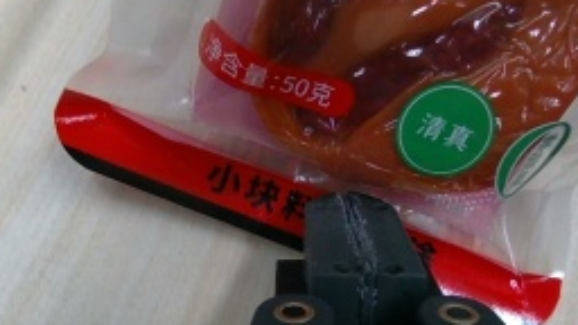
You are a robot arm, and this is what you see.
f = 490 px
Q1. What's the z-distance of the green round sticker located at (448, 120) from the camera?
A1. That's 9.3 cm.

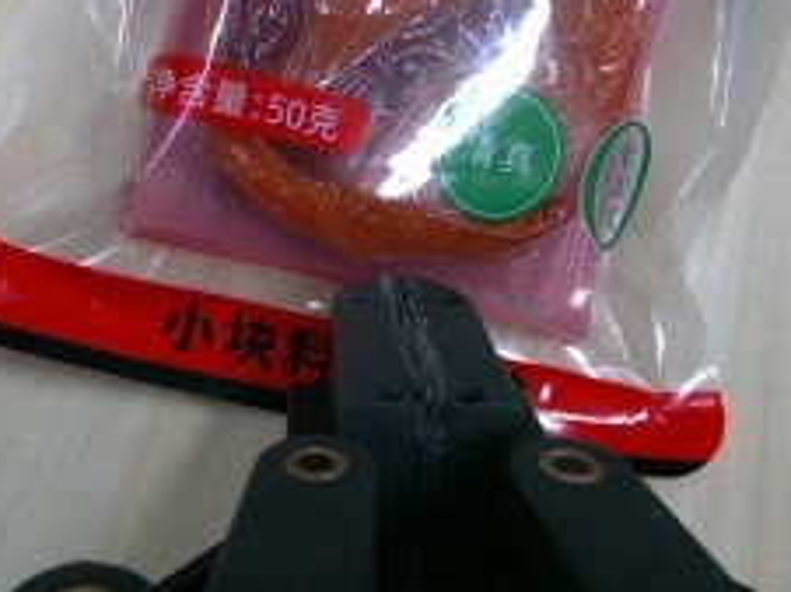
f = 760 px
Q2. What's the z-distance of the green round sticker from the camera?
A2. That's 10.8 cm.

